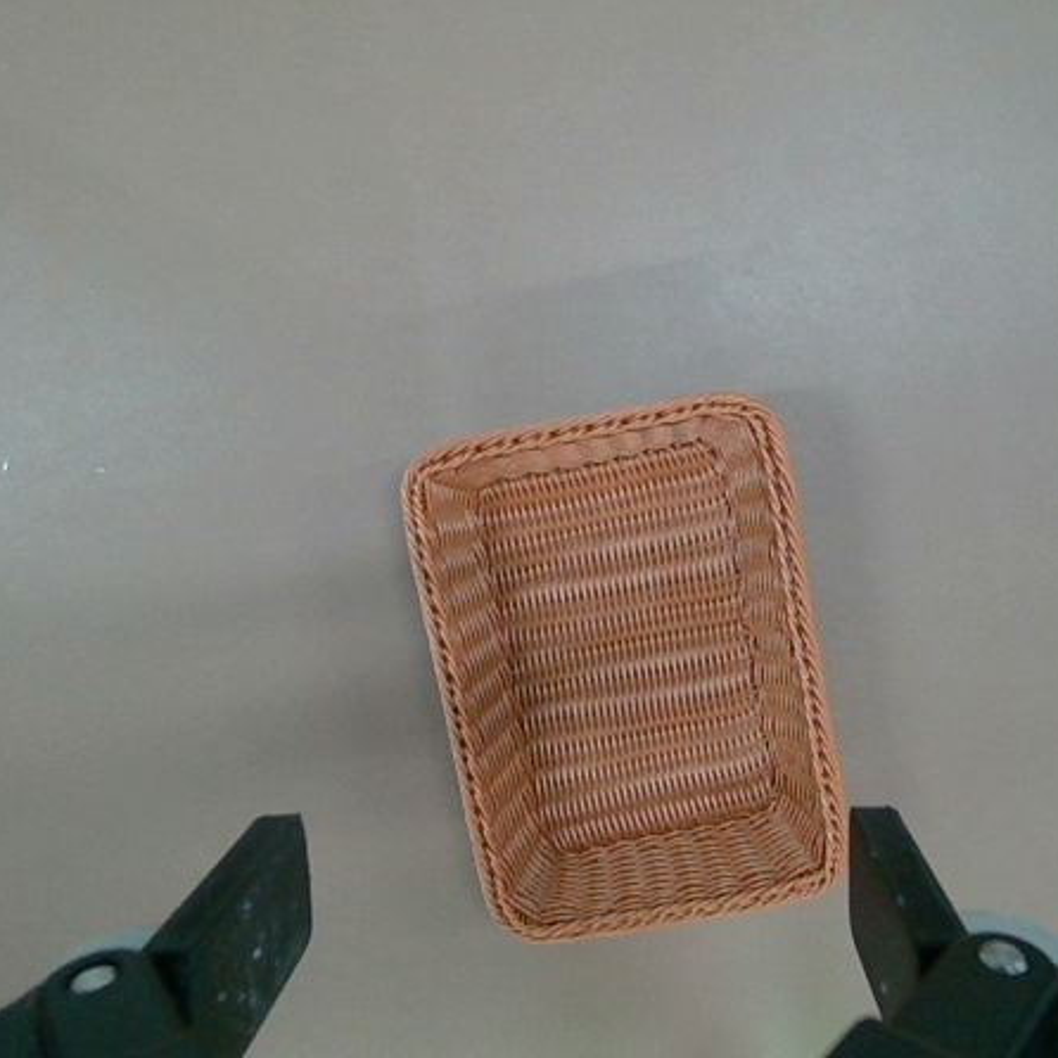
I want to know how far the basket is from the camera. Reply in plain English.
63.1 cm from the camera.
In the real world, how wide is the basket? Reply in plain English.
I'd estimate 23.8 cm.
